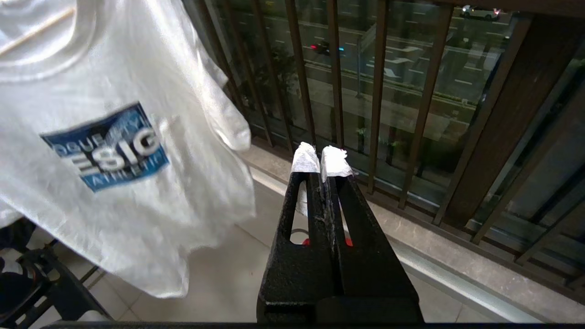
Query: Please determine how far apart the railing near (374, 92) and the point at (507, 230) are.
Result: around 0.577 metres
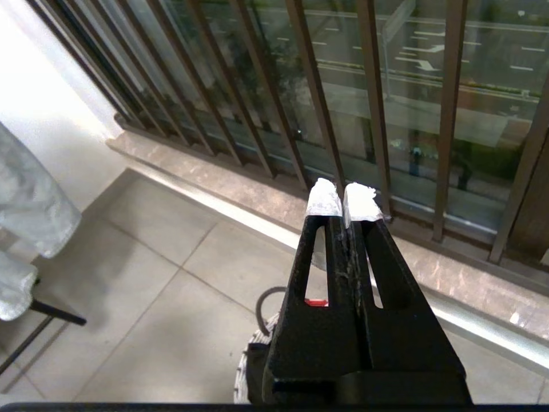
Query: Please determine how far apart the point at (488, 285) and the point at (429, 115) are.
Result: around 0.392 metres
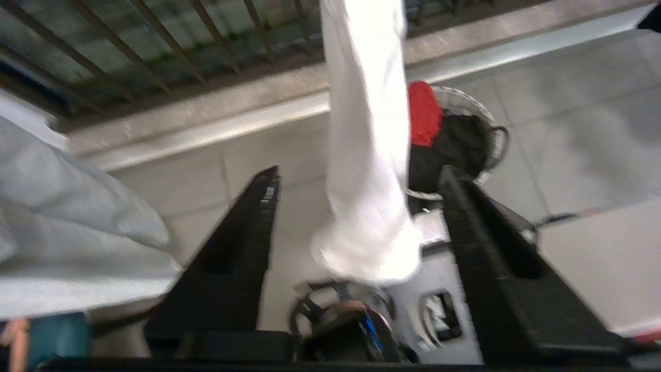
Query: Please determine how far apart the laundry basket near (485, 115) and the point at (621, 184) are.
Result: around 0.651 metres
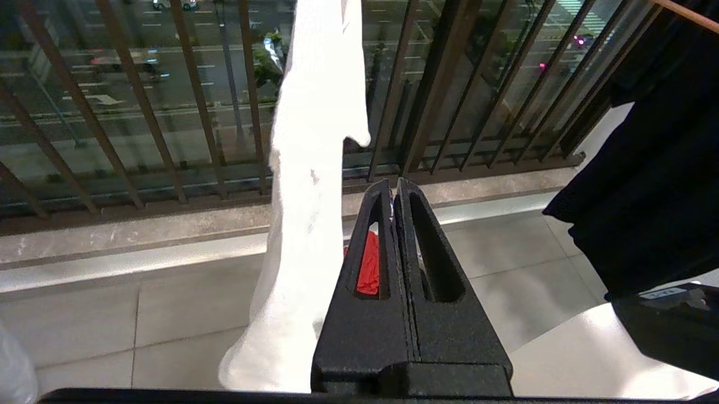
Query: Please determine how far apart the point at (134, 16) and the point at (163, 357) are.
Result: around 1.018 metres
